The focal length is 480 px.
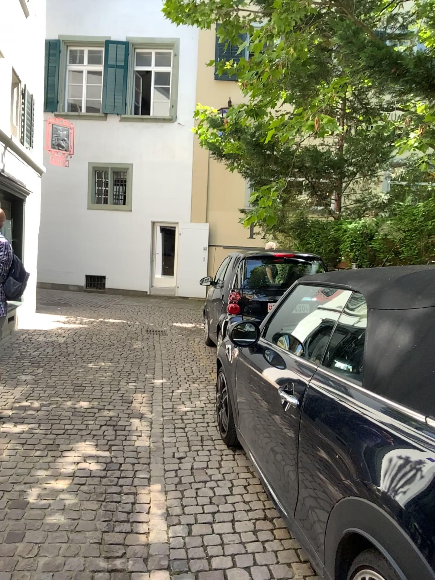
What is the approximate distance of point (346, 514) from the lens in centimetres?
152

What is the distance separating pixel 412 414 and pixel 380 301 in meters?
0.52

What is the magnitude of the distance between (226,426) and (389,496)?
262cm

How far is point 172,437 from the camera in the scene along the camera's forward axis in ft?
12.4

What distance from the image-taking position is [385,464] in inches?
53.5

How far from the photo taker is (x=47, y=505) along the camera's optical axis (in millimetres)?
2697

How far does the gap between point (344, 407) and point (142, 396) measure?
336 centimetres

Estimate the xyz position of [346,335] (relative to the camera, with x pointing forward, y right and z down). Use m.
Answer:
(1.86, 0.49, 0.18)

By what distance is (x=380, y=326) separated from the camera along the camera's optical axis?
1.74 meters

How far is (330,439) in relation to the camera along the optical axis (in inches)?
66.3

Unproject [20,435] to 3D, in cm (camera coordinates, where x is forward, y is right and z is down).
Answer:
(366, -150, 111)

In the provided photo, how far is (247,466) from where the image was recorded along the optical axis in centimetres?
330

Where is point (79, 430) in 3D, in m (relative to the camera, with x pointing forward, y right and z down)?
(3.82, -1.10, 1.12)

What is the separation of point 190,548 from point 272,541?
1.36 feet

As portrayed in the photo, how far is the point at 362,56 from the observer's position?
14.1 ft

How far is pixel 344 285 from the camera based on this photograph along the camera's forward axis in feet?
6.77

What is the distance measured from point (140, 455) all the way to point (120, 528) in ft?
2.99
